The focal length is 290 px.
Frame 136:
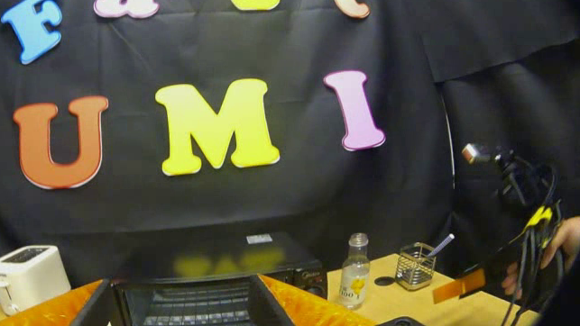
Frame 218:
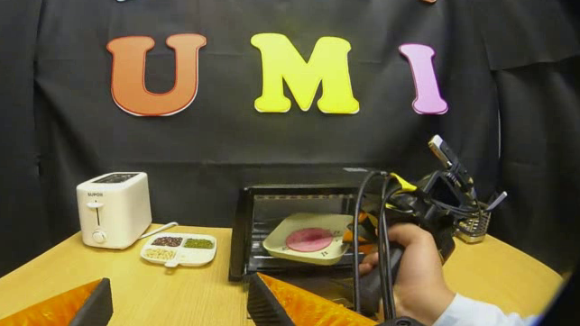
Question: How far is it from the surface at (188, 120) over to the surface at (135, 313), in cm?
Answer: 59.5 centimeters.

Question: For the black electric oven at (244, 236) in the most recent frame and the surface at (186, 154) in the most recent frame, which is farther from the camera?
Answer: The surface at (186, 154) in the most recent frame.

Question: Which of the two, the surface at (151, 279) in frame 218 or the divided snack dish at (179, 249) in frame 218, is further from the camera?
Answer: The divided snack dish at (179, 249) in frame 218.

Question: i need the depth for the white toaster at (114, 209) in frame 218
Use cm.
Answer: 47.7 centimeters.

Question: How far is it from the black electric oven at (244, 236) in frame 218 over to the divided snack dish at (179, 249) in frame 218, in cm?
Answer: 17.8 centimeters.

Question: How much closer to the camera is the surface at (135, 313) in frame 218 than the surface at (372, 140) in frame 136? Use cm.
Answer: 55.6 centimeters.

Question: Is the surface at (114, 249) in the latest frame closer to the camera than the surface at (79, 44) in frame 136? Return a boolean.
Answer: True

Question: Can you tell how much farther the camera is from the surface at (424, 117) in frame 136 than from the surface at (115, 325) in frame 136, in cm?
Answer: 61.0 centimeters.

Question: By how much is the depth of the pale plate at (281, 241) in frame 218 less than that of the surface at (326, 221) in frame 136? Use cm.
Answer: 34.3 centimeters.

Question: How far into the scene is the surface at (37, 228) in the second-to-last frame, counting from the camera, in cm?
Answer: 54.5 centimeters.

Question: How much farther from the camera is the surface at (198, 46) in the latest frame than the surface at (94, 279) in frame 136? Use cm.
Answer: 15.9 centimeters.

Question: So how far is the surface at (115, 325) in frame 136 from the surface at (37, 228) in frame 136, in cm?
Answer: 50.8 centimeters.

